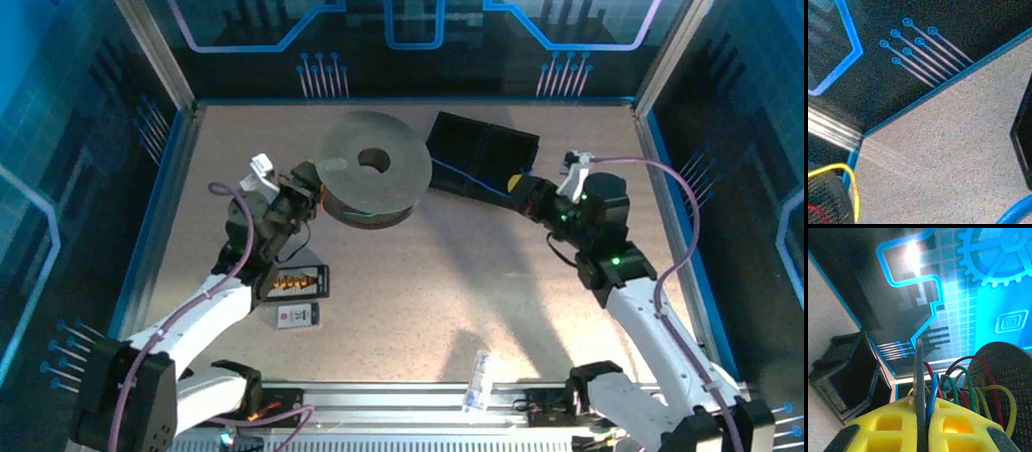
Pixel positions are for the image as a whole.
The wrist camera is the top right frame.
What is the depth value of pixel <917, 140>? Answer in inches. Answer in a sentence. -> Relative to the camera, pixel <917, 140> sits at a depth of 27.8 inches.
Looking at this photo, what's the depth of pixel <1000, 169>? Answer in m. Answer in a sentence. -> Pixel <1000, 169> has a depth from the camera of 0.480 meters.
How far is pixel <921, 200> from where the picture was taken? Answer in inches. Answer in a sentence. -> Along the camera's viewing axis, pixel <921, 200> is 23.5 inches out.
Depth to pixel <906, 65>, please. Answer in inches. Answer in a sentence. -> The estimated depth of pixel <906, 65> from the camera is 29.2 inches.
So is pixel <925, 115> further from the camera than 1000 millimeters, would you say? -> no
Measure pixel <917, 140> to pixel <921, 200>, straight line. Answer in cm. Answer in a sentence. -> The segment joining pixel <917, 140> and pixel <921, 200> has a length of 14.1 centimeters.
